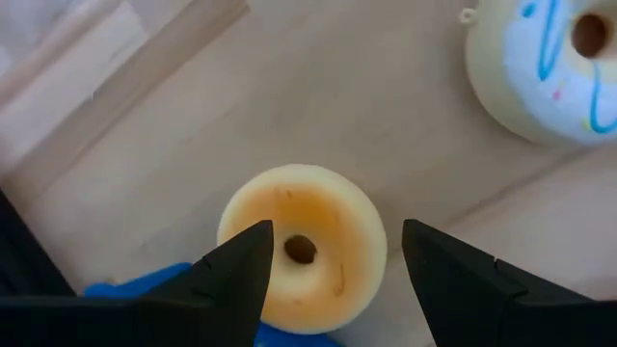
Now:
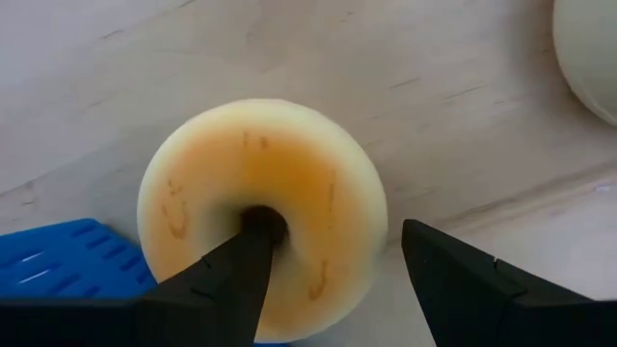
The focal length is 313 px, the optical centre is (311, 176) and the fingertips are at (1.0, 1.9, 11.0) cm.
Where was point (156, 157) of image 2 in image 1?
[225, 212]
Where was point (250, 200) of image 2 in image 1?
[288, 232]
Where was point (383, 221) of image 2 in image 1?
[382, 237]
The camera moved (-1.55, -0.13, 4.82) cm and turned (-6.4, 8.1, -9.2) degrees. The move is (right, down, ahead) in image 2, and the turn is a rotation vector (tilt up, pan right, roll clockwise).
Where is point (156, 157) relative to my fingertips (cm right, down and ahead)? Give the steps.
Same point in image 1: (225, 212)
Lens distortion: small
Corrected for the turn = (225, 212) rotated by (6.4, -8.1, 9.2) degrees = (174, 159)
Disparity in x = 174 − 156 = 18 px
Pixels from centre = 174 − 311 = -137 px
Depth = (focal length × move right − pixels from centre × move ahead) / disparity = (313 × (-1.55) − (-137) × 4.82) / 18 = (-485.15 − (-660.34)) / 18 = 175.19 / 18 = 9.7 cm
Right of the camera = (x − centre x) × depth / focal length = (156 − 311) × 9.7 / 313 = -4.8 cm
Down from the camera = (y − centre y) × depth / focal length = (157 − 176) × 9.7 / 313 = -0.6 cm
Offset = (right, down, depth) − fingertips = (-4.8, -0.6, 9.7) − (1.0, 1.9, 11.0) = (-5.8, -2.5, -1.3) cm
Would closing now pinch that exact spot? no
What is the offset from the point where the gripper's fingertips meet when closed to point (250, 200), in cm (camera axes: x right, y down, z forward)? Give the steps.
Same point in image 1: (288, 232)
Lens distortion: small
Corrected for the turn = (288, 232) rotated by (6.4, -8.1, 9.2) degrees = (237, 189)
Disparity in x = 237 − 250 = -13 px
Pixels from centre = 237 − 311 = -74 px
Depth = (focal length × move right − pixels from centre × move ahead) / disparity = (313 × (-1.55) − (-74) × 4.82) / (-13) = (-485.15 − (-356.68)) / (-13) = -128.47 / (-13) = 9.9 cm
Right of the camera = (x − centre x) × depth / focal length = (250 − 311) × 9.9 / 313 = -1.9 cm
Down from the camera = (y − centre y) × depth / focal length = (200 − 176) × 9.9 / 313 = 0.8 cm
Offset = (right, down, depth) − fingertips = (-1.9, 0.8, 9.9) − (1.0, 1.9, 11.0) = (-2.9, -1.1, -1.1) cm
Would closing now pinch that exact spot? maybe
